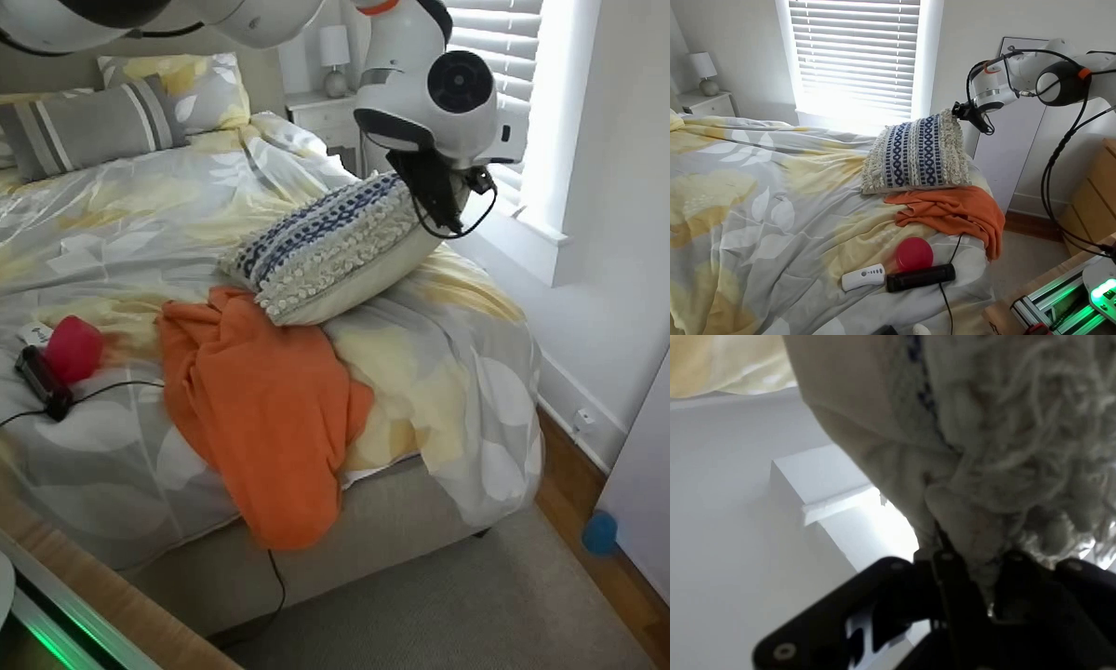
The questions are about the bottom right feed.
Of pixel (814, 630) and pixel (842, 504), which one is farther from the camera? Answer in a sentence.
Pixel (842, 504) is deeper.
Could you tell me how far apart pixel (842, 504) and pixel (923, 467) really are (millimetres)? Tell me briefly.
Roughly 582mm.
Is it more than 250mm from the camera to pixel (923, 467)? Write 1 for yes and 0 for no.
0
